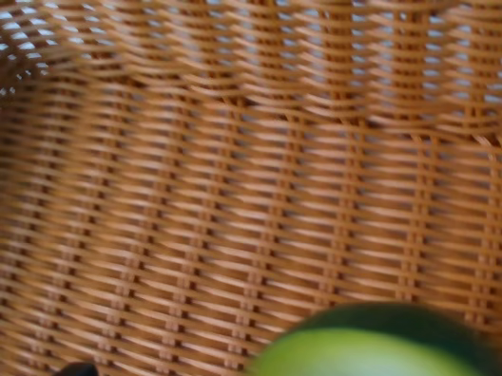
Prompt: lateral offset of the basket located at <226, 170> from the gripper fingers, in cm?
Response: About 3.2 centimetres to the left, I think.

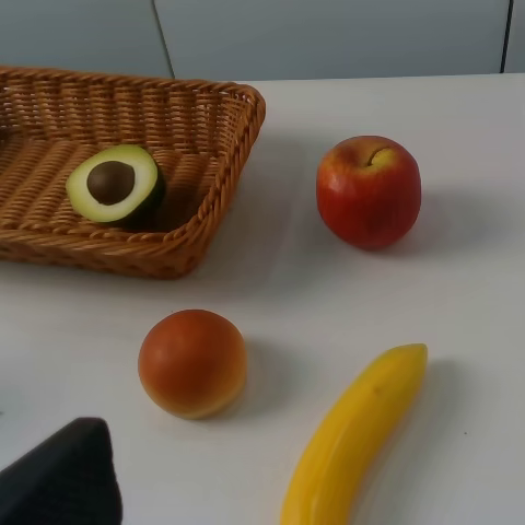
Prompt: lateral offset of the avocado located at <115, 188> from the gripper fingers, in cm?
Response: About 16.8 centimetres to the left, I think.

